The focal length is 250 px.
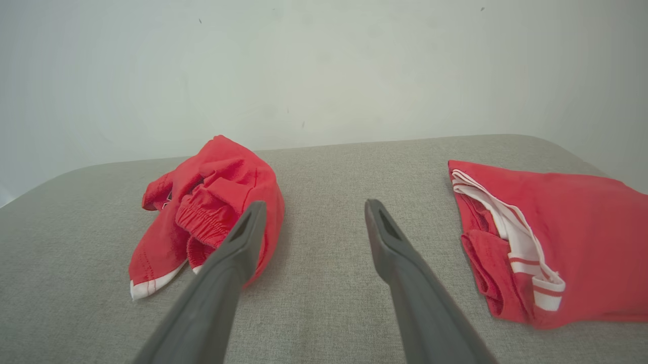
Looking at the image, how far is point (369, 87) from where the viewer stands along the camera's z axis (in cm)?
55.1

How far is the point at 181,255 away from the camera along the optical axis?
9.08 inches

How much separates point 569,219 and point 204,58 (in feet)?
2.224

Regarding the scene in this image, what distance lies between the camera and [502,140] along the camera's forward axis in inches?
17.04

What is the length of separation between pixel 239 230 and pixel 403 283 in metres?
0.059

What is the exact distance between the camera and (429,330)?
62mm

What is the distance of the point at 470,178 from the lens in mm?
263

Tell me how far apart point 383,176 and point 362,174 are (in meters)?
0.028

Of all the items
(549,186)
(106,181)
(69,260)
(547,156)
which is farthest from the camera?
(106,181)

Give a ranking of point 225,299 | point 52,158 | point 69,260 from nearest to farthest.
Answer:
point 225,299 → point 69,260 → point 52,158

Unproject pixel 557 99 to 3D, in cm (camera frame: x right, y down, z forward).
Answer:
(51.1, -22.2, 52.5)

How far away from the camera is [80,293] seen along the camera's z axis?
0.753ft

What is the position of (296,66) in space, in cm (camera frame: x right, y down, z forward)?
(-6.3, -29.3, 54.1)

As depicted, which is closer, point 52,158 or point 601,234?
point 601,234

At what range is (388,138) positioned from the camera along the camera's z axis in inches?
23.98

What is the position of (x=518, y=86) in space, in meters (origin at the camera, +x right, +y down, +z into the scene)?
(0.416, -0.246, 0.521)

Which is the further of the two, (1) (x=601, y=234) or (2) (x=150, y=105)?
(2) (x=150, y=105)

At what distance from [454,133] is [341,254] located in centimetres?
50.6

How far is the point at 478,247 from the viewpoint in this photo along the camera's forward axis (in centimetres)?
20.7

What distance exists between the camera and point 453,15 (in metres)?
0.468

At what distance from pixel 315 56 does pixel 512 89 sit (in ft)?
1.416

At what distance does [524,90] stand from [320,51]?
448mm

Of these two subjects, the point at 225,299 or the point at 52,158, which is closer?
the point at 225,299
